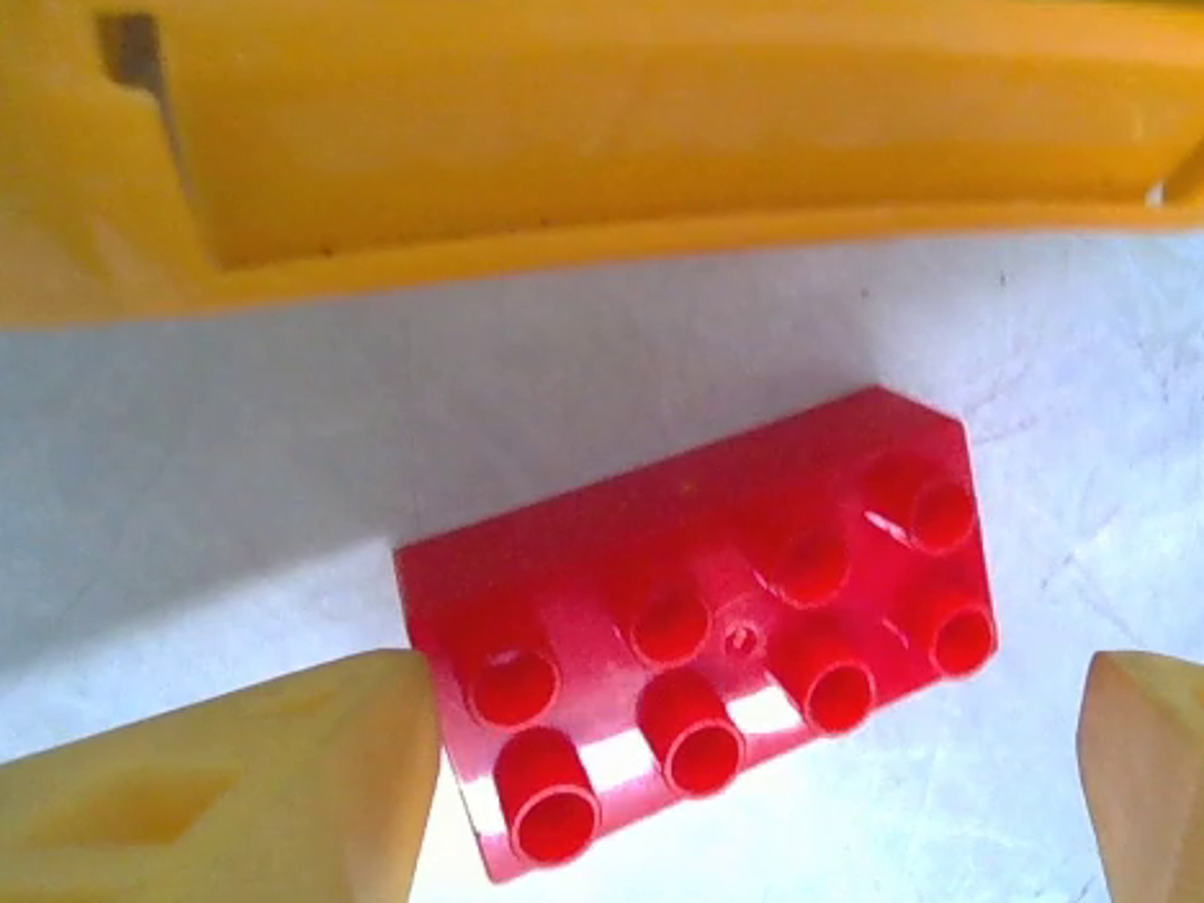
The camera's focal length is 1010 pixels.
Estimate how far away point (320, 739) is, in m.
0.07
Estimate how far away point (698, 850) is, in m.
0.13
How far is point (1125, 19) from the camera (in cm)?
8.2
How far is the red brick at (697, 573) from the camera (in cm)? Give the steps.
Physical size ≈ 3.6 cm
Opposite edges: (660, 462), (762, 762)
Size in pixels = sqrt((762 - 660)^2 + (762 - 462)^2) = 317 px
Depth = focal length * physical size / size in pixels = 1010 * 3.6 / 317 = 11.5 cm
